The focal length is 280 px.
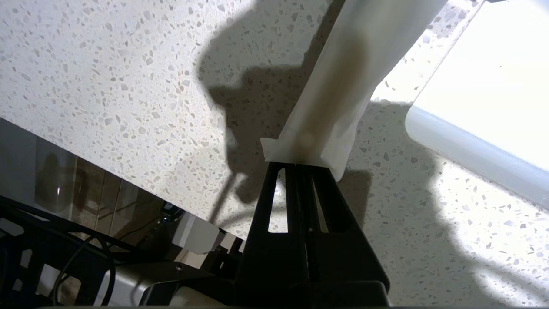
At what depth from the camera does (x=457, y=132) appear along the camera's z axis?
164 millimetres

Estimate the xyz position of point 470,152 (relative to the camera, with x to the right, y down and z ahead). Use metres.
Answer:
(0.117, -0.001, 0.167)

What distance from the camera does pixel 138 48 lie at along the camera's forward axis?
0.178 m

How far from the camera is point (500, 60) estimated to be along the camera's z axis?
0.147 m

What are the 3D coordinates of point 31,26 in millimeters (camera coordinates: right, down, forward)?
(-161, -85, 185)

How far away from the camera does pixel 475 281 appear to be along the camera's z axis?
7.85 inches

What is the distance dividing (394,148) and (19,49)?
261 mm

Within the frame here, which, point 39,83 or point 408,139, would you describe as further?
point 39,83

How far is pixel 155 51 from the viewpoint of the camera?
0.177 meters

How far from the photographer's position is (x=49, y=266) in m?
0.349

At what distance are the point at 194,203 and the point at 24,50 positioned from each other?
158mm

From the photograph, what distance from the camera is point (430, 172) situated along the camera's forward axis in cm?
17.5

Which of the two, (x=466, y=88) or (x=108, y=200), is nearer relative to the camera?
(x=466, y=88)

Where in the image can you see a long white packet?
(343,76)

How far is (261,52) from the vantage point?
0.166 meters

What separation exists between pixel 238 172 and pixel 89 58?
0.125m

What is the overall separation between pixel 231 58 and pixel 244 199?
0.099 metres

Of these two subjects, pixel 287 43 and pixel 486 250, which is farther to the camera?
pixel 486 250
